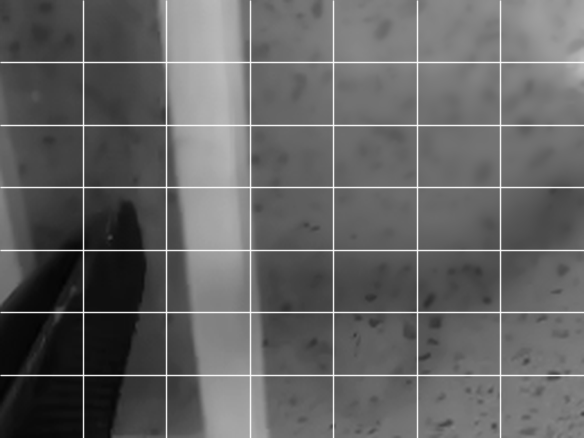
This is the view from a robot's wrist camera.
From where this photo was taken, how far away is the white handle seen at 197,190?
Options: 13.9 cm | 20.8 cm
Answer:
13.9 cm
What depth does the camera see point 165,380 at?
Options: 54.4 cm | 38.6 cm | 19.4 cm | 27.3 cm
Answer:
19.4 cm
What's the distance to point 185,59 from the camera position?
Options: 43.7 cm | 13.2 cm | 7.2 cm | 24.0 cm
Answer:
13.2 cm
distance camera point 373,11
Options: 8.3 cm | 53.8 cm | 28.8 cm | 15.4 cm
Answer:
15.4 cm
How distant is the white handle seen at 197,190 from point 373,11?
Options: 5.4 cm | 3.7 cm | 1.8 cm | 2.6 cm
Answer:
5.4 cm
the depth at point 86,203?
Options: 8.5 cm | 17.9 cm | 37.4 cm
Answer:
17.9 cm
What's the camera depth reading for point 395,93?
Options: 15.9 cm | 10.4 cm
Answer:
15.9 cm
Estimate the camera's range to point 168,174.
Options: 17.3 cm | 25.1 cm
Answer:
17.3 cm
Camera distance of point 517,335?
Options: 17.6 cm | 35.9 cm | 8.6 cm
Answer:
17.6 cm
